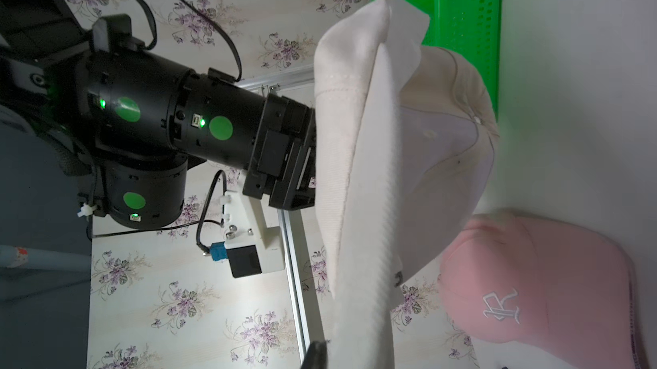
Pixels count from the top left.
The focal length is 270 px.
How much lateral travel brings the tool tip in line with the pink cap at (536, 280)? right by 8.9 inches
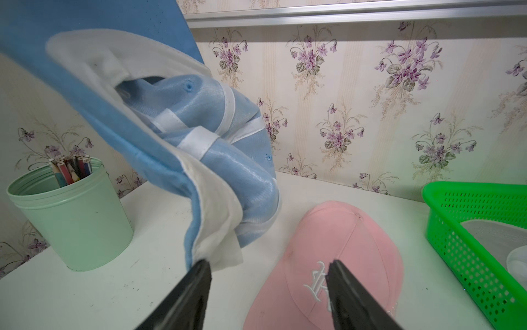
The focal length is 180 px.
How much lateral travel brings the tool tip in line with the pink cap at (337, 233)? right by 3.9 inches
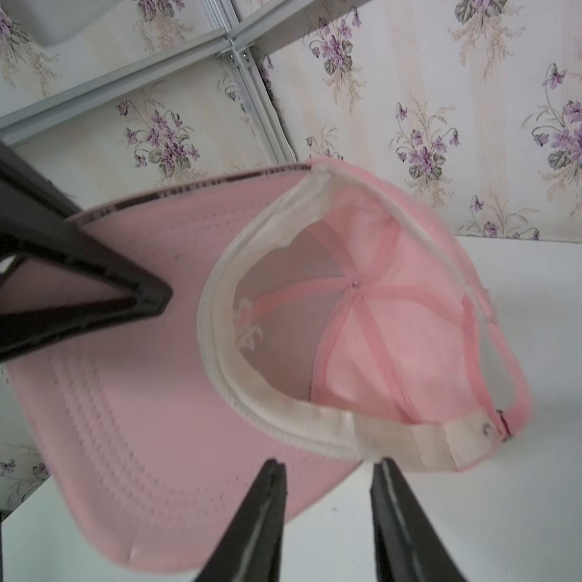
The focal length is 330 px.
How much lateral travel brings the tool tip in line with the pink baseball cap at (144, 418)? left by 3.5 inches
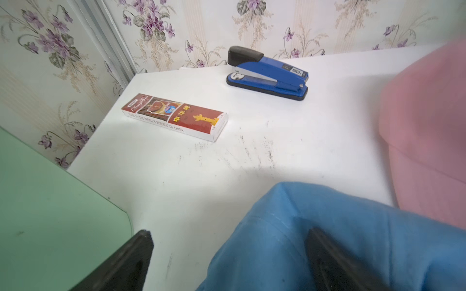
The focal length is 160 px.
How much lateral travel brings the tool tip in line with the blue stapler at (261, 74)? right by 2.2 inches
